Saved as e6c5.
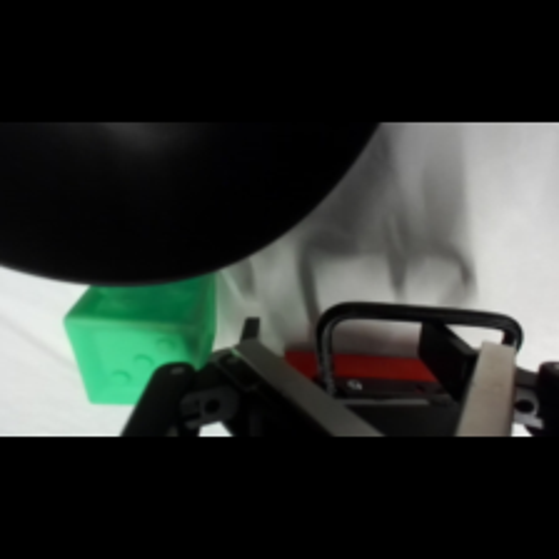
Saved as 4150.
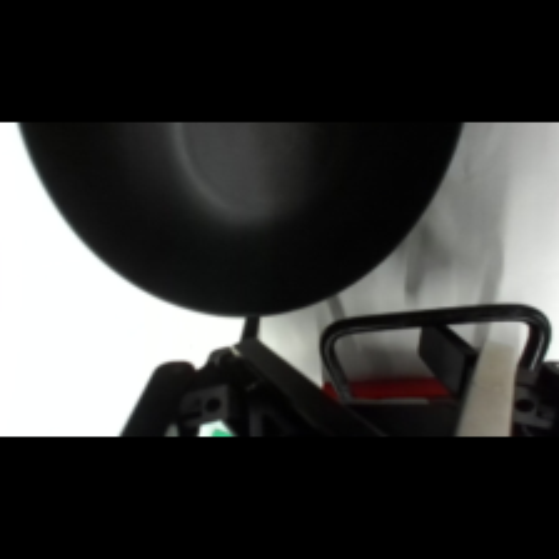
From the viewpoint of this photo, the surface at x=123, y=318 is 225 mm away.
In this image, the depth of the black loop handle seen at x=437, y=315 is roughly 135 mm.
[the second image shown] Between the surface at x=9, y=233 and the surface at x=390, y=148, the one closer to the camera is the surface at x=390, y=148.
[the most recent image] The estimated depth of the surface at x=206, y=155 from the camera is 180 mm.
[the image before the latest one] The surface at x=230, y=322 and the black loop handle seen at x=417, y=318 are 109 mm apart.
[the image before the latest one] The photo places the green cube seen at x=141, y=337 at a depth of 130 mm.
